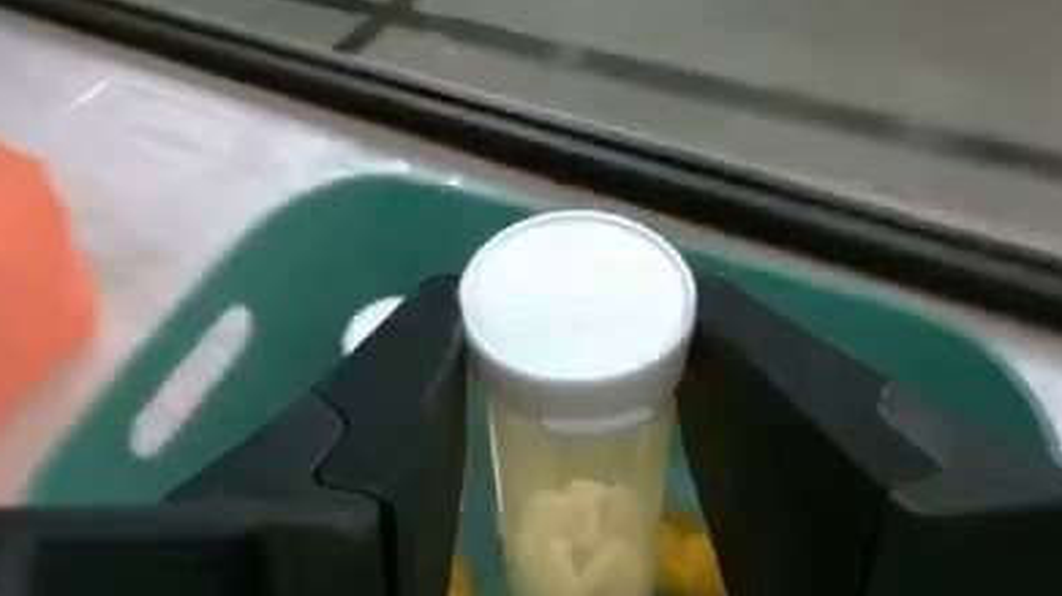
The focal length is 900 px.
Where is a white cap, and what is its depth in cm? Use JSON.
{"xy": [575, 287], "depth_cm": 9.3}
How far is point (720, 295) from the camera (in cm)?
9.9
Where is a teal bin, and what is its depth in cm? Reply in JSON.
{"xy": [377, 232], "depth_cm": 26.1}
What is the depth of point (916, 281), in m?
0.295
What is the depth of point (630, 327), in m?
0.089
